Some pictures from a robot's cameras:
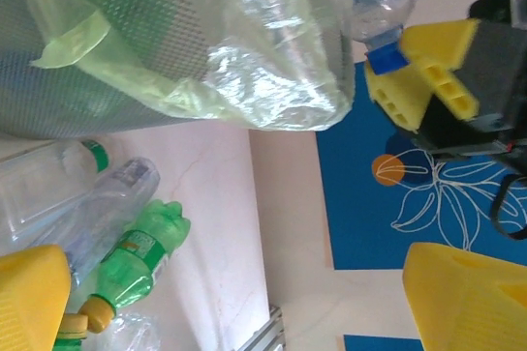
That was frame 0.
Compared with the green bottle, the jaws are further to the right in the image.
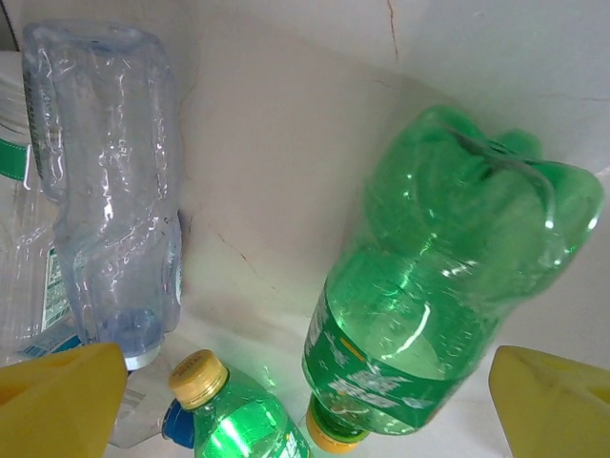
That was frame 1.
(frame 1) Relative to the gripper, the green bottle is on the right.
